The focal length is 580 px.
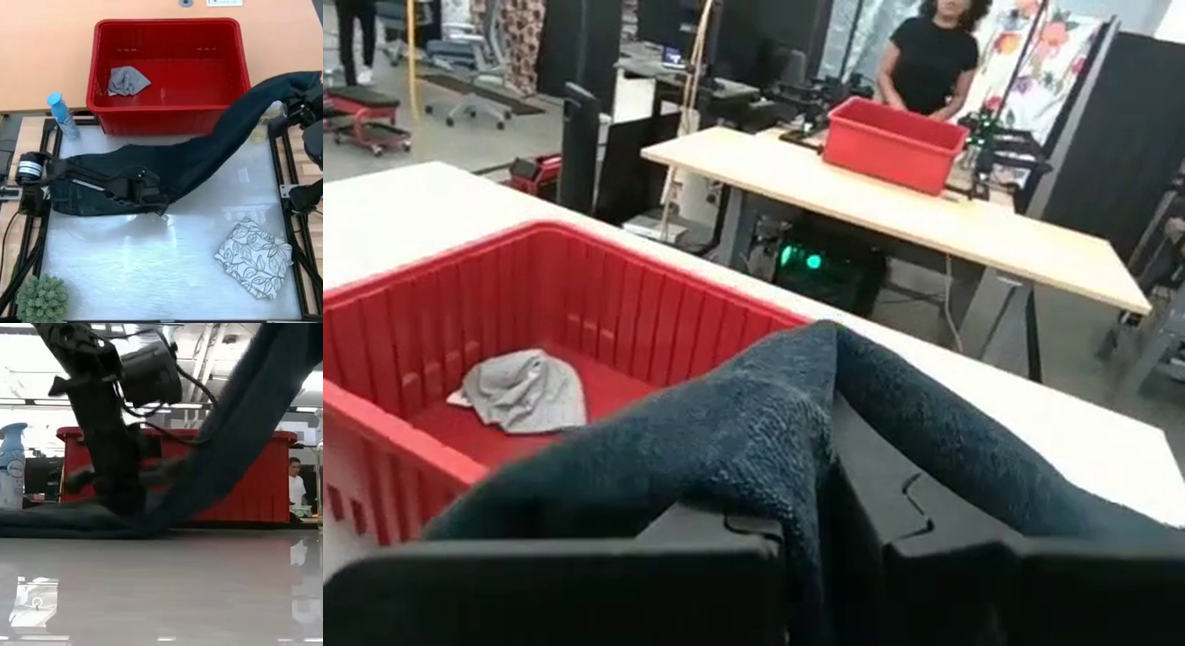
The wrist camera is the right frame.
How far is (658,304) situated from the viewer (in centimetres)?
80.8

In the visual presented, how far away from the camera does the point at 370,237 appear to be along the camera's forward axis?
107.7 centimetres

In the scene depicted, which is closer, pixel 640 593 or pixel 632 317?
pixel 640 593

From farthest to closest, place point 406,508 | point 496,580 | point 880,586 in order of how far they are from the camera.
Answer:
point 406,508
point 880,586
point 496,580

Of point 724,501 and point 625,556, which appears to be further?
point 724,501

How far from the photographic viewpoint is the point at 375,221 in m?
1.139

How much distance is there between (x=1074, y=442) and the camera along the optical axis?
1.042 metres

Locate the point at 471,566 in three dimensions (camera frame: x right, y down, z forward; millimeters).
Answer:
(-17, 15, 34)

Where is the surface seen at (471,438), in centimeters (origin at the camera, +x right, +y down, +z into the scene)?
(-35.0, 14.3, 70.5)

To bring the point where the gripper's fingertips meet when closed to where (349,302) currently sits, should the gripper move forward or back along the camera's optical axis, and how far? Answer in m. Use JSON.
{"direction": "forward", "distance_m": 0.464}

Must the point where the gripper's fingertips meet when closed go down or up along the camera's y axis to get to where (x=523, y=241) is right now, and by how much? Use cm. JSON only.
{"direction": "up", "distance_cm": 13.0}

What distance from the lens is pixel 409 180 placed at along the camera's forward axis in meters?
1.363

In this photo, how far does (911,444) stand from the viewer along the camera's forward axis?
0.115 meters

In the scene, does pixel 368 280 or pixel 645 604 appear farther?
pixel 368 280

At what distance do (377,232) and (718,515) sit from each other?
1288mm

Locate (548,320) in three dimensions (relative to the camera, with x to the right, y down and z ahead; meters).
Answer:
(-0.313, -0.004, 0.874)

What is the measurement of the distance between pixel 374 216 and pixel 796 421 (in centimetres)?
135.2

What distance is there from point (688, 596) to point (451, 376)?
0.803 meters

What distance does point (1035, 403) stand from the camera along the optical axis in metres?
1.129

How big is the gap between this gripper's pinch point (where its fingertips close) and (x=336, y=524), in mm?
694

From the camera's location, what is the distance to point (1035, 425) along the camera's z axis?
3.473 ft

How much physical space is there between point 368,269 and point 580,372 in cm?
46.0

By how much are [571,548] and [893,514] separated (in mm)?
40

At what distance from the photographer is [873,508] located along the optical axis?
0.215 ft

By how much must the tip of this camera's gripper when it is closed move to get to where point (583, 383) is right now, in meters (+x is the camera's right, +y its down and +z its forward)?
(-0.255, 0.069, 0.732)

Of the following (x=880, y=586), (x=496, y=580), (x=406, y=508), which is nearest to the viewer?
(x=496, y=580)

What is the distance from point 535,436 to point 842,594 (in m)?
0.728
